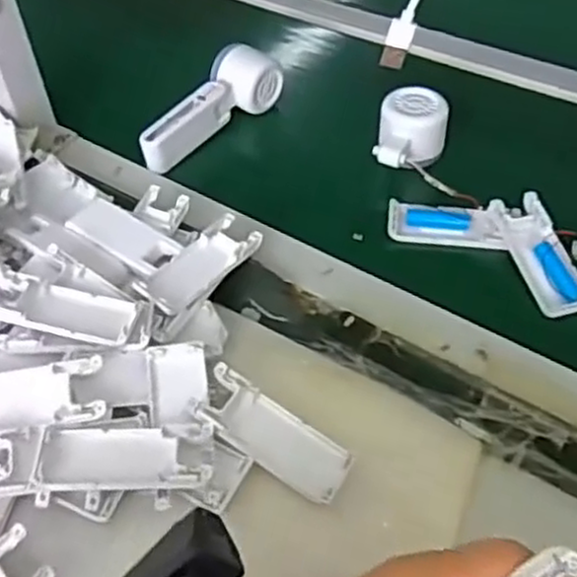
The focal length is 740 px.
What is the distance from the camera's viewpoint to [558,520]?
0.460m

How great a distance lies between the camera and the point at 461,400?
1.673 feet

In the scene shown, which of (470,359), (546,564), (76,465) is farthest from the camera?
(470,359)

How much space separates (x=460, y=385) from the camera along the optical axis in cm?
51.9

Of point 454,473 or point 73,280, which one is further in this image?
point 73,280

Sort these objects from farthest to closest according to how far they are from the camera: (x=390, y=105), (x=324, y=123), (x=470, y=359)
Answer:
(x=324, y=123), (x=390, y=105), (x=470, y=359)

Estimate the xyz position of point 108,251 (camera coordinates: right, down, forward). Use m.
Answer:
(-0.140, -0.029, 0.564)

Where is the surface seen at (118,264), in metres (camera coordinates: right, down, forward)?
(-0.132, -0.018, 0.565)

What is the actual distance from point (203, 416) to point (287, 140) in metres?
0.355

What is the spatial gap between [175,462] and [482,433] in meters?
0.197

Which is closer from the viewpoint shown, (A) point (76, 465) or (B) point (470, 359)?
(A) point (76, 465)

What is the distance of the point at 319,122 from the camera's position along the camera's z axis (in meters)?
0.729

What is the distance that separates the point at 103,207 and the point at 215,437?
0.220 meters

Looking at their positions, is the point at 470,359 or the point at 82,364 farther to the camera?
the point at 470,359

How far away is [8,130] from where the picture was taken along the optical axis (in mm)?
645

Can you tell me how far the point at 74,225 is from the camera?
0.575 meters

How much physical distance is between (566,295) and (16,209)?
0.435 m

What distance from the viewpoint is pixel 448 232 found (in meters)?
0.607

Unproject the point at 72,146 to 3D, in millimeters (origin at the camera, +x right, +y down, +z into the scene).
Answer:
(-209, -137, 692)

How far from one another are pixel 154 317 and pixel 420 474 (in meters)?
0.204

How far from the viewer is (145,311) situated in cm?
50.9

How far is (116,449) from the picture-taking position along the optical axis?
1.494 feet

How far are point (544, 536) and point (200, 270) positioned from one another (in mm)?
283
